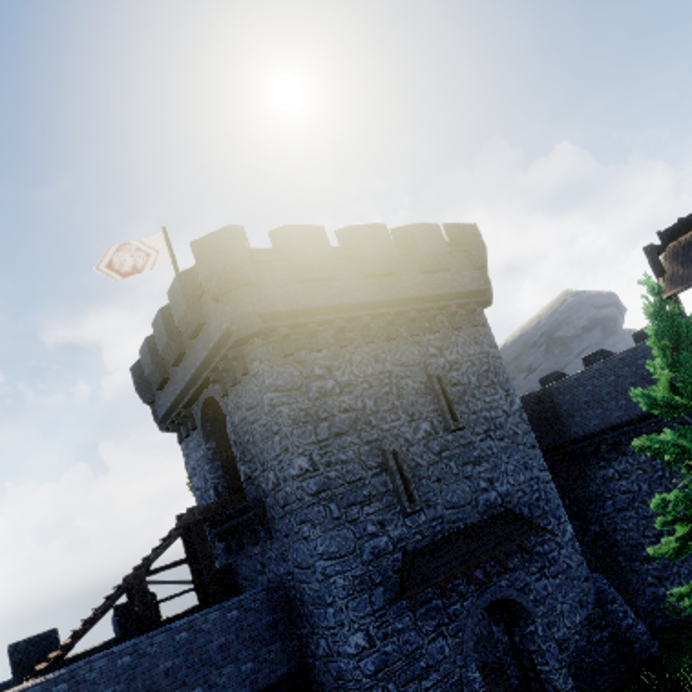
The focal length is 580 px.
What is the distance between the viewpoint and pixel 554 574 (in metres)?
19.2

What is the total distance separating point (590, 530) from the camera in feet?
80.3

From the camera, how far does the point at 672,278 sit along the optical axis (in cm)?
2070

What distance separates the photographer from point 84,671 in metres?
15.0

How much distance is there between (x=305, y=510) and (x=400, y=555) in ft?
10.5

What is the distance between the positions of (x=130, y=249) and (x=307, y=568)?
1440 cm

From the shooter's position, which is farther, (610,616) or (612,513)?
(612,513)

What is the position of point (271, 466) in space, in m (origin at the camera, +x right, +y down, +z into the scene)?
(-2.19, 3.67, 17.59)

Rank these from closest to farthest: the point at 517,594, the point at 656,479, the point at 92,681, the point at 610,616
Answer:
the point at 92,681 < the point at 517,594 < the point at 610,616 < the point at 656,479

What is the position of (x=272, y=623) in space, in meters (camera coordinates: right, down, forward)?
(-2.15, 8.40, 17.42)

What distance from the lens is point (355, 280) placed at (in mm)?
19547

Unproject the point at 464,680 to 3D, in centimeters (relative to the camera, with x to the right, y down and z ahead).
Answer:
(343, 962, 1614)

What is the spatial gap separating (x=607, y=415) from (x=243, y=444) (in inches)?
567

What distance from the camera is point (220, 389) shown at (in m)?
20.2

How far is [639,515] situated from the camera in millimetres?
22706

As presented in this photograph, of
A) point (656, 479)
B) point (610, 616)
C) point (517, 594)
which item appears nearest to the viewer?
point (517, 594)

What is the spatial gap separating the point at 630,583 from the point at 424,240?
16.7 m

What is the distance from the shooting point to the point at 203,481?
23042 mm

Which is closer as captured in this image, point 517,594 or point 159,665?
point 159,665

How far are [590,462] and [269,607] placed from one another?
14.9 metres

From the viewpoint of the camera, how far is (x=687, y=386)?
12815mm

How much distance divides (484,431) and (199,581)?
10.8 metres

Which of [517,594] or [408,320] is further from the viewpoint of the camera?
[408,320]
